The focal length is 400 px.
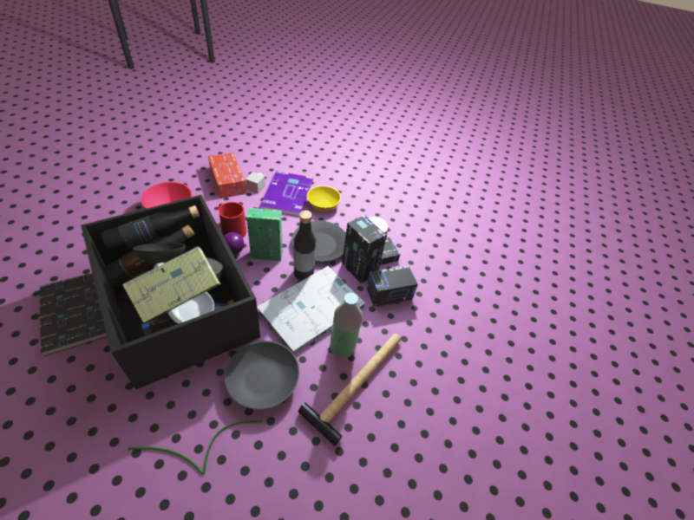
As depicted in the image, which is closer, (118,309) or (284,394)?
(284,394)

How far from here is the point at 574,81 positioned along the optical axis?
7.770ft

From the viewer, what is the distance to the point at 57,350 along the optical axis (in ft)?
3.142

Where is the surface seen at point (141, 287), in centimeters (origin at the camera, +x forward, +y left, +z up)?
(89.1, 45.2, -6.0)

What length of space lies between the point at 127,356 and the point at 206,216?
440 millimetres

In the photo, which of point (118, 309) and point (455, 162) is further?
point (455, 162)

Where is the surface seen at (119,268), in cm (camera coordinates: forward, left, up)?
(102.8, 57.9, -2.1)

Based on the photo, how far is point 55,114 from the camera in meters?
1.615

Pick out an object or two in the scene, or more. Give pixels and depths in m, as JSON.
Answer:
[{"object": "ball", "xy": [234, 242], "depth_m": 1.170}, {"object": "book", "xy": [287, 193], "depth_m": 1.402}, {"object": "box", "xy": [171, 284], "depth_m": 0.901}, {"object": "bottle", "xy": [137, 265], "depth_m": 1.038}]

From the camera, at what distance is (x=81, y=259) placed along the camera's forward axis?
1148 millimetres

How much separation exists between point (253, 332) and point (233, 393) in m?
0.157

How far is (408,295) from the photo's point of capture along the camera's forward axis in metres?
1.144

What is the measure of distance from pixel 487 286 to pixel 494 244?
19.5 cm

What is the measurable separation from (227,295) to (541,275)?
0.965m

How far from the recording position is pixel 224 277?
115.1cm

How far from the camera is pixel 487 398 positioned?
988 millimetres

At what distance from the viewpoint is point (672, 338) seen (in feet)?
3.831

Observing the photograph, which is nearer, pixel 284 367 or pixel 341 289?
pixel 284 367
